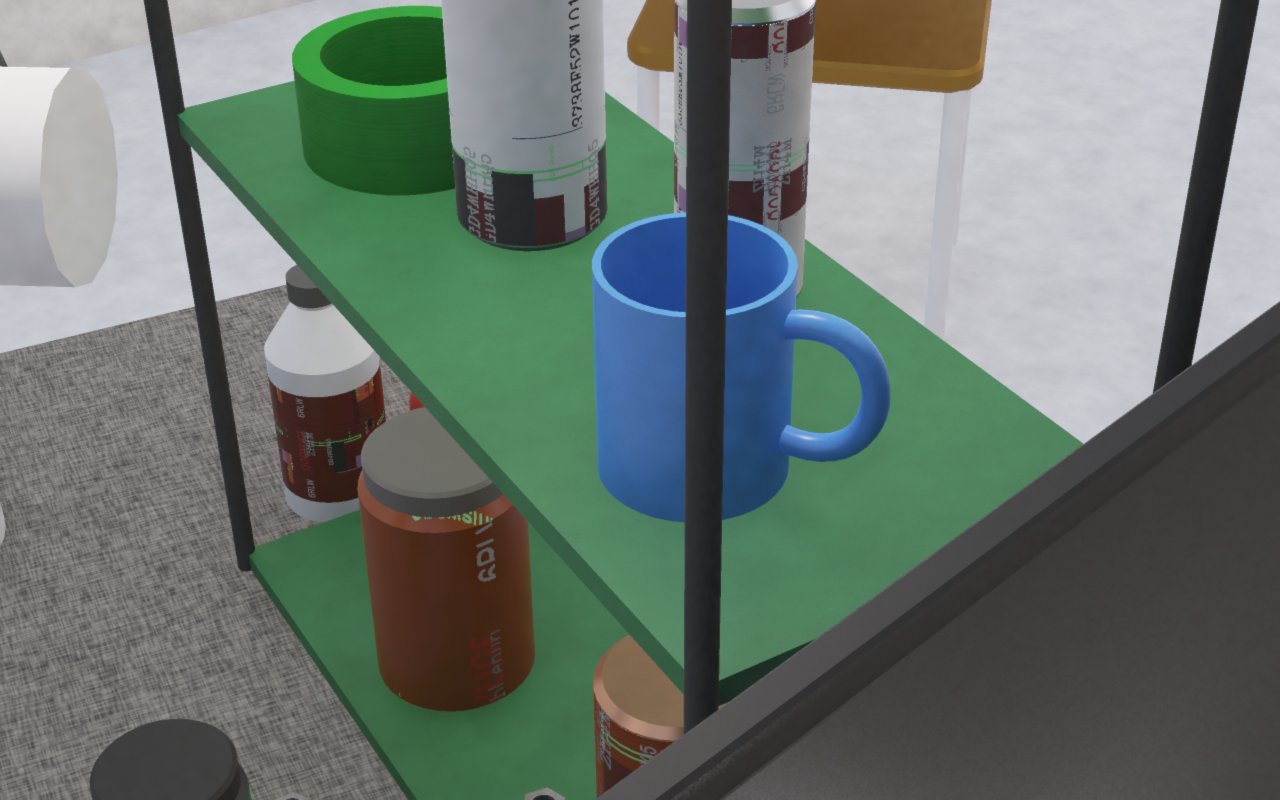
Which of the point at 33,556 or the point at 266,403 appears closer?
the point at 33,556

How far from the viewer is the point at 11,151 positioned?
71.3 cm

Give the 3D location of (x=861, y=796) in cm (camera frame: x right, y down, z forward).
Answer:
(3.8, 6.8, 33.0)

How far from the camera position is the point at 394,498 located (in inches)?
35.80

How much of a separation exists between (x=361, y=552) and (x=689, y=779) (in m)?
0.822

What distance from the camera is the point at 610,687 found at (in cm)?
84.0

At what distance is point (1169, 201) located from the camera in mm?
2966

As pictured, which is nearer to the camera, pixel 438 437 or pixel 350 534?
pixel 438 437

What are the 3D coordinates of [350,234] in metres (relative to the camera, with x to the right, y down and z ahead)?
(-0.126, -0.072, 0.836)

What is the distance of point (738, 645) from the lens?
24.23 inches

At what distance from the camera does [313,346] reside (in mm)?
1072

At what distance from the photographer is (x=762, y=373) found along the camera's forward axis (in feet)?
2.106

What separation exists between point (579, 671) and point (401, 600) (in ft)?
0.386

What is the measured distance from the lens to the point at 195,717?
39.35 inches

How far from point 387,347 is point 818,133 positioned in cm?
247.0

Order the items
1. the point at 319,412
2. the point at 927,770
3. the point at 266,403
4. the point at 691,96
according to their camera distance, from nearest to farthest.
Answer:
the point at 927,770 → the point at 691,96 → the point at 319,412 → the point at 266,403

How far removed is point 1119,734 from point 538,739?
0.588m

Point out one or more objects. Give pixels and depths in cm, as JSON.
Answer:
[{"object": "mug", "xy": [753, 368], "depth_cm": 63.8}, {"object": "bottle", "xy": [321, 401], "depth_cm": 108.3}]
